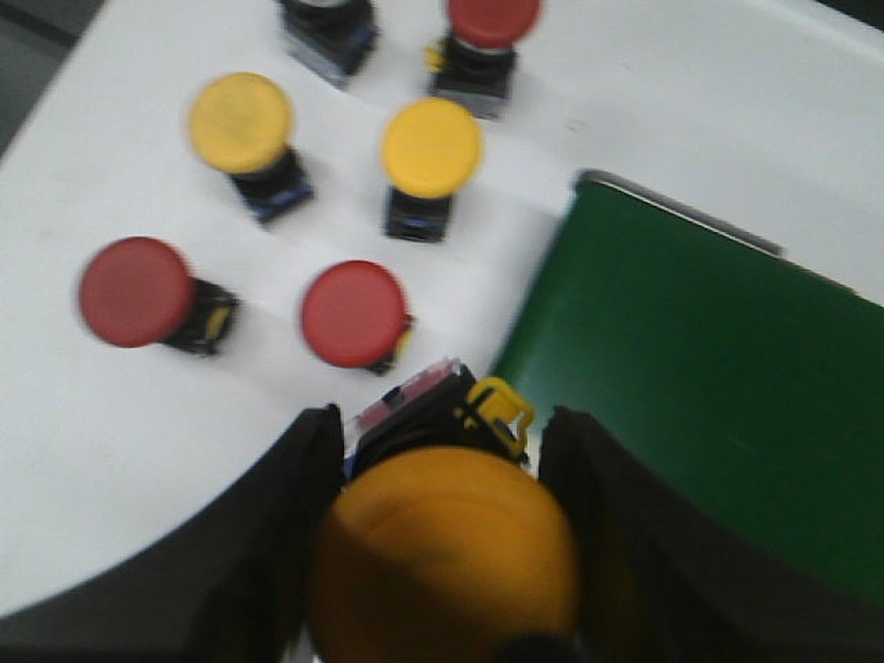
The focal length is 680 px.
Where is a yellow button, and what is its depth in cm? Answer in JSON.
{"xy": [431, 151], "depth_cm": 24.5}
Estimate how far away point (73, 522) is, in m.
0.29
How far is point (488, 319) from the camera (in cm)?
31.2
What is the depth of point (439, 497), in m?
0.09
